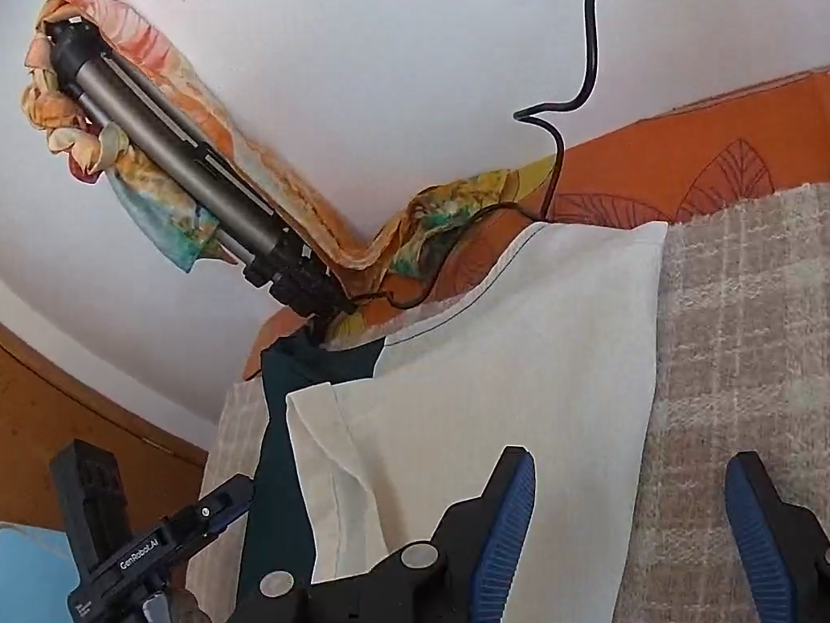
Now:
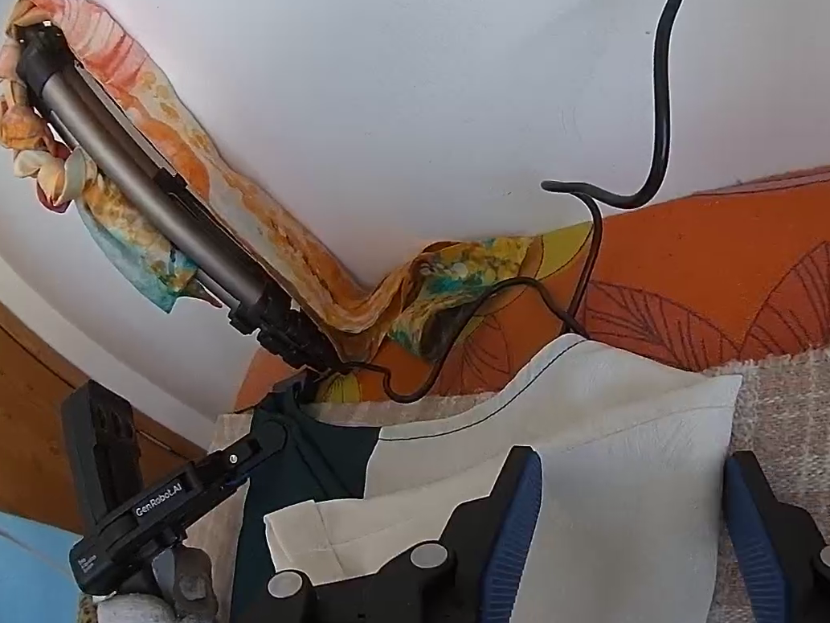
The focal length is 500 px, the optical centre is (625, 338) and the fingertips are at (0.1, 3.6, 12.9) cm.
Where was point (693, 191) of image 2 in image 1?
[638, 119]
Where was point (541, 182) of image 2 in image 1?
[512, 114]
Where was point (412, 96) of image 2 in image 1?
[406, 57]
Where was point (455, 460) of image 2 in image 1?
[449, 338]
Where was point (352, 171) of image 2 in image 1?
[356, 128]
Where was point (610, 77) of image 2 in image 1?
[560, 29]
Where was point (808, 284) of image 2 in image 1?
[726, 168]
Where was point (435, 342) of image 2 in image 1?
[431, 265]
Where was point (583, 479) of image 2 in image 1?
[550, 315]
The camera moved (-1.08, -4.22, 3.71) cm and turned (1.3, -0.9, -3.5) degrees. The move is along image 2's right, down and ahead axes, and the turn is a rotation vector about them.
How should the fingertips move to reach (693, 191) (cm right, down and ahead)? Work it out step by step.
Same point in image 1: (638, 119)
Lens distortion: too large to triangulate
Depth by eye ≈ 18.7 cm
Right of the camera ≈ 2.7 cm
Down from the camera ≈ -5.7 cm
From the fingertips = (right, down, depth) − fingertips = (2.7, -5.7, 18.7) − (0.1, 3.6, 12.9) = (2.6, -9.3, 5.8) cm
If I closed now, would that point be between the fingertips? no
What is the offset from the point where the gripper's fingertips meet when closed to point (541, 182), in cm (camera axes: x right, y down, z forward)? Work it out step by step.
Same point in image 1: (512, 114)
Lens distortion: too large to triangulate
Depth by eye ≈ 19.4 cm
Right of the camera ≈ -3.4 cm
Down from the camera ≈ -6.3 cm
From the fingertips = (right, down, depth) − fingertips = (-3.4, -6.3, 19.4) − (0.1, 3.6, 12.9) = (-3.5, -9.9, 6.5) cm
If I closed now, would that point be between the fingertips? no
